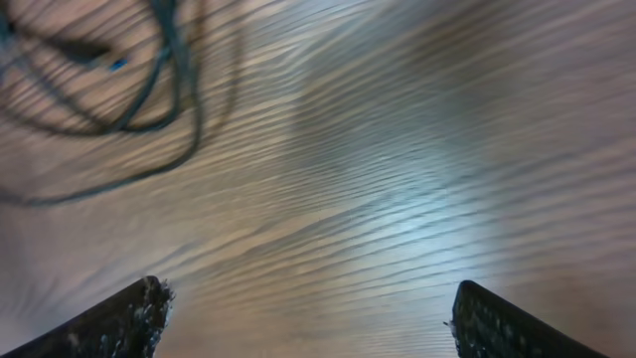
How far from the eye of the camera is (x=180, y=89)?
0.18m

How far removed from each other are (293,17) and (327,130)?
0.06 m

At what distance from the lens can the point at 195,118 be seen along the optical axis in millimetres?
189

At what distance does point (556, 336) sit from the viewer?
6.2cm

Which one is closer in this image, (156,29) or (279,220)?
(156,29)

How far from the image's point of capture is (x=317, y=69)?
0.16m

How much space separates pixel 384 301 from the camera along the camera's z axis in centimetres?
23.0

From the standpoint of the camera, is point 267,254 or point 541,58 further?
point 267,254

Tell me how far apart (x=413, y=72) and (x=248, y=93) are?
85 mm

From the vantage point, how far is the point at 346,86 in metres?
0.16

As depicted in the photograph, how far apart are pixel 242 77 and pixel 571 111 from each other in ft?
0.52

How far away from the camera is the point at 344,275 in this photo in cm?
22.7

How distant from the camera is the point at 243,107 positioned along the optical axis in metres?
0.18

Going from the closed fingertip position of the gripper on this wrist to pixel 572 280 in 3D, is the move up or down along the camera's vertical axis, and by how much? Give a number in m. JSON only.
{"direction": "down", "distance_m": 0.026}

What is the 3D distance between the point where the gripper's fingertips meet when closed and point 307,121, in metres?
0.10

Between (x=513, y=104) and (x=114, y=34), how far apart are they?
0.680 feet

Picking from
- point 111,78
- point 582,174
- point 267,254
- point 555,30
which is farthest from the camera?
point 267,254

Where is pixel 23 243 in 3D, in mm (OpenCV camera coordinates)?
(-275, 62, 301)

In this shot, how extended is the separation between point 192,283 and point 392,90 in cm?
22.6

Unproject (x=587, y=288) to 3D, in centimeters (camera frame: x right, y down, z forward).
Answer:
(16.0, 6.5, 18.7)

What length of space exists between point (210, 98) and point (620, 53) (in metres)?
0.19

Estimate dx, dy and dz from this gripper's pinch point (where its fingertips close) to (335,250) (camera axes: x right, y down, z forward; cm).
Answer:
(1.4, 1.4, 12.1)

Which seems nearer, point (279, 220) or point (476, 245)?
point (476, 245)

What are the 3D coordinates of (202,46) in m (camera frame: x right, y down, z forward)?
(-0.059, -0.068, 0.167)

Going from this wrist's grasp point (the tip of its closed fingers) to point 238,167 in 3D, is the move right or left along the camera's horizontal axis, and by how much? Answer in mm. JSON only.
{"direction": "left", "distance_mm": 47}

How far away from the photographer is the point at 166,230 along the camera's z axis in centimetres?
24.5

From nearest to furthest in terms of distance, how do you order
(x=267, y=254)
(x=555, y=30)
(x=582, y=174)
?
(x=555, y=30), (x=582, y=174), (x=267, y=254)
